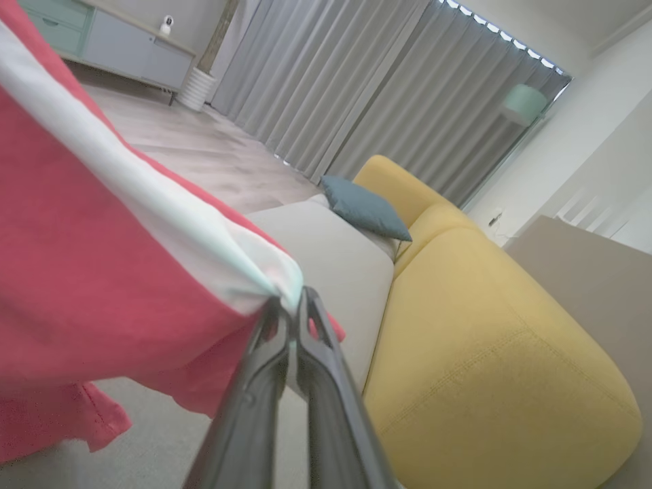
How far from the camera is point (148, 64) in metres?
2.51

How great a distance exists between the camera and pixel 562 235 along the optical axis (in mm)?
1331

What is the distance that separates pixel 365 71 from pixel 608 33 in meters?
2.00

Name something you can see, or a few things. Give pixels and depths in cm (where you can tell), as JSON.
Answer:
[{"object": "garment", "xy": [10, 250]}, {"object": "blue cushion", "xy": [363, 208], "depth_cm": 180.1}]

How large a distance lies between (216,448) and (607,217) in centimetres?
197.7

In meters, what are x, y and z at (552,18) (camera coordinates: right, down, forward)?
(1.969, -1.968, 3.184)

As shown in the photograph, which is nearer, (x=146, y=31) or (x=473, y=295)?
(x=473, y=295)

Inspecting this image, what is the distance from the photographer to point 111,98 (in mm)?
2235

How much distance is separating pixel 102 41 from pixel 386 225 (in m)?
2.17

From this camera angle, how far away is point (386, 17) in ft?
11.52

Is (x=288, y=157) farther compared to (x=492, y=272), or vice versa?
(x=288, y=157)

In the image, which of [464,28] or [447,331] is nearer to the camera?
[447,331]

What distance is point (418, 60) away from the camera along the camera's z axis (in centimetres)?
351.9

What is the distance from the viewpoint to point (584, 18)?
2.95m

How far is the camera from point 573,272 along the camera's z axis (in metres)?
1.08

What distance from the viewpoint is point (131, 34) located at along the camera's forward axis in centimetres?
224.0

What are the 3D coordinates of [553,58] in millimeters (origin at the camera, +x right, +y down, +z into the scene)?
(2005, -1642, 3237)

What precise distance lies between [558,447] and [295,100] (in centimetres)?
392.6
